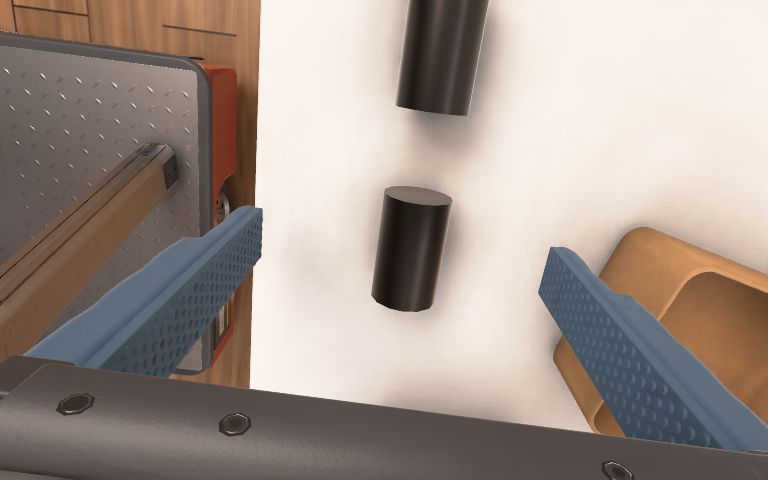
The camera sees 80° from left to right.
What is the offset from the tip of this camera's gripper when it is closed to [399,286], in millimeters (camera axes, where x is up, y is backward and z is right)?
(-16, -1, -2)

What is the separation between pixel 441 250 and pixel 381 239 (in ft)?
0.092

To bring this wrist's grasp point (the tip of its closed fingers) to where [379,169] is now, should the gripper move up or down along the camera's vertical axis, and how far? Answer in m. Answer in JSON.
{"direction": "up", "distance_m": 0.040}

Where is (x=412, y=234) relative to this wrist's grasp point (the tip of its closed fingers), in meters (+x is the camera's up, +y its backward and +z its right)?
(0.008, 0.009, 0.004)

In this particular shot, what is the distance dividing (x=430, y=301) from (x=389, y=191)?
0.056m

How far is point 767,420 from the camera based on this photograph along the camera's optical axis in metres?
0.247

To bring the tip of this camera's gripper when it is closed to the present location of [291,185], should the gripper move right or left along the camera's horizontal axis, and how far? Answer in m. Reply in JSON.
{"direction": "left", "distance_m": 0.055}

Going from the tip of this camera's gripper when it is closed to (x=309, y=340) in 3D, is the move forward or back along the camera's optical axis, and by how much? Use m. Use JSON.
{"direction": "forward", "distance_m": 0.050}

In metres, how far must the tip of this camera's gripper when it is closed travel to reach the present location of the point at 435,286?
0.025

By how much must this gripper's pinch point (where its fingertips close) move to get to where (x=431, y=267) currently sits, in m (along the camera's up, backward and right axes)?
(-0.007, -0.001, 0.013)

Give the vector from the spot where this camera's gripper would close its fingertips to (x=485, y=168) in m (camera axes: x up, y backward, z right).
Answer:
(0.040, -0.015, 0.041)

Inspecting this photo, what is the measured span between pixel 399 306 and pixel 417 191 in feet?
0.179

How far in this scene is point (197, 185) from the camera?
0.773 metres

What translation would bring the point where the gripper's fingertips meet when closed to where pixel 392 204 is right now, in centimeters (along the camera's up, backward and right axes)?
(2.1, 0.8, -0.5)

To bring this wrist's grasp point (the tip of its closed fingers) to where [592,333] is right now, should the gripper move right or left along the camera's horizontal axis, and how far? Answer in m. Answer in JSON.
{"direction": "right", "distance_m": 0.062}

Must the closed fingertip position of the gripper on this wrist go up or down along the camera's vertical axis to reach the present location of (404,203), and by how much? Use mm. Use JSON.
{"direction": "up", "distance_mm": 21}

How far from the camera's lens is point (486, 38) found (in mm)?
203

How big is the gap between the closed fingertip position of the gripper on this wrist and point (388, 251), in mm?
7

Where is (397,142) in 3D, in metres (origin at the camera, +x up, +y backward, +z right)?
(0.047, -0.219, 0.006)

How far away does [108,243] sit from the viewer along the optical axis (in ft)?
1.928
